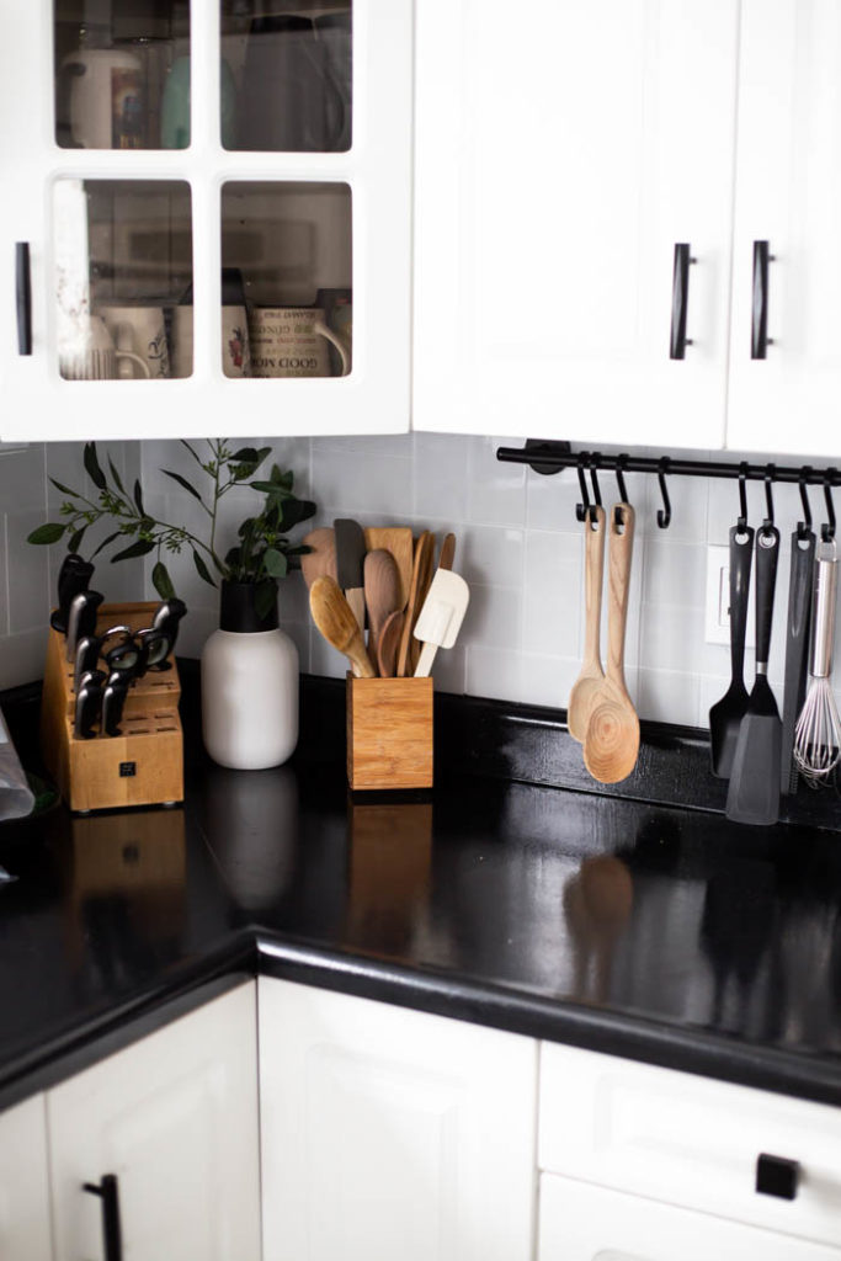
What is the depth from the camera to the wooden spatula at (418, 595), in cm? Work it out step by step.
Edge pixels: (427, 531), (405, 677)
Actual size parallel to the image plane ≈ 19.5 cm
Size in the image = √((427 - 405)² + (677 - 531)²) = 148 px
Focal length ≈ 1460 px
Depth = focal length · actual size / size in the image = 1460 · 19.5 / 148 = 192.4 cm
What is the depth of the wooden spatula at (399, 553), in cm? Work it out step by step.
Edge pixels: (402, 526), (402, 607)
Actual size parallel to the image plane ≈ 10.8 cm
Size in the image = 607 - 526 = 81 px
Depth = focal length · actual size / size in the image = 1460 · 10.8 / 81 = 194.7 cm
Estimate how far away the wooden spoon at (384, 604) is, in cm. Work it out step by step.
Edge pixels: (379, 548), (388, 675)
Actual size parallel to the image plane ≈ 16.6 cm
Size in the image = √((388 - 379)² + (675 - 548)²) = 127 px
Depth = focal length · actual size / size in the image = 1460 · 16.6 / 127 = 190.8 cm
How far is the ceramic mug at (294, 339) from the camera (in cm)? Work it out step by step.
Edge pixels: (250, 349), (350, 349)
Actual size parallel to the image plane ≈ 11.1 cm
Size in the image = 350 - 250 = 100 px
Depth = focal length · actual size / size in the image = 1460 · 11.1 / 100 = 162.1 cm
